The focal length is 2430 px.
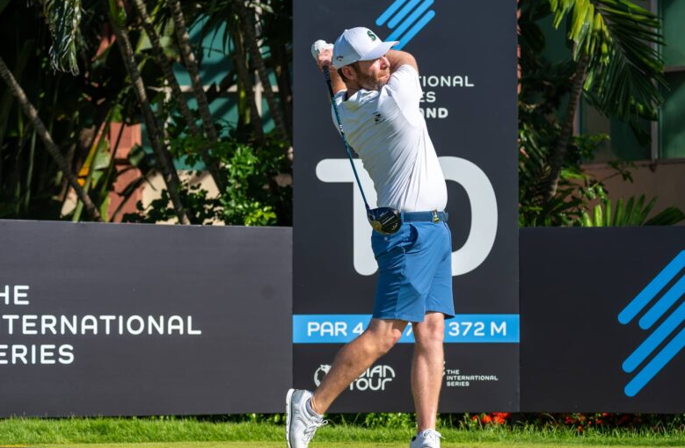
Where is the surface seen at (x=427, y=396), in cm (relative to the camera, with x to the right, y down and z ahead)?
(37, 75, 1059)

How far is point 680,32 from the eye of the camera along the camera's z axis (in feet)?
88.9

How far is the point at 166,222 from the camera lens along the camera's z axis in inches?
908

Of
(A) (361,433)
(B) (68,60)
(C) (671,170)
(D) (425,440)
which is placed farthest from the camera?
(C) (671,170)

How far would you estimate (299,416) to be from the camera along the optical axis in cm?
1048

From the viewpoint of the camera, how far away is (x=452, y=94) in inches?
577

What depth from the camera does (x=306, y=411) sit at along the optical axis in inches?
414

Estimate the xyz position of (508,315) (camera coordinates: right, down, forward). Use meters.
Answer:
(1.00, 0.55, 14.62)

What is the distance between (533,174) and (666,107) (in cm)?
587

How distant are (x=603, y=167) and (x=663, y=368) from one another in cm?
1312

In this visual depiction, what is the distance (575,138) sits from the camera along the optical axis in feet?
74.7

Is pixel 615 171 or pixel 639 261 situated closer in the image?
pixel 639 261

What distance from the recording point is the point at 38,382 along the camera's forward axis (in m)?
13.9

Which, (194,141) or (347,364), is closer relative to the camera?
(347,364)

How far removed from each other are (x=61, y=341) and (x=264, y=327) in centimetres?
139

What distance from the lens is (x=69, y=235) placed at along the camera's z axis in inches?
555

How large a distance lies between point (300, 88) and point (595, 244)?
83.0 inches

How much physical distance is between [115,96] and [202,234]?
10.2m

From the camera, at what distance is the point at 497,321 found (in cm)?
1461

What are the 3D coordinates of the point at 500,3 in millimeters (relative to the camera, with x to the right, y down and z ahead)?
(952, -1325, 14616)

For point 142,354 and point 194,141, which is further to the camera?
point 194,141

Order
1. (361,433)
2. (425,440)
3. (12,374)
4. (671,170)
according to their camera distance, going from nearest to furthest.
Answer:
(425,440) < (12,374) < (361,433) < (671,170)

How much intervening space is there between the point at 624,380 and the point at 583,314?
490mm
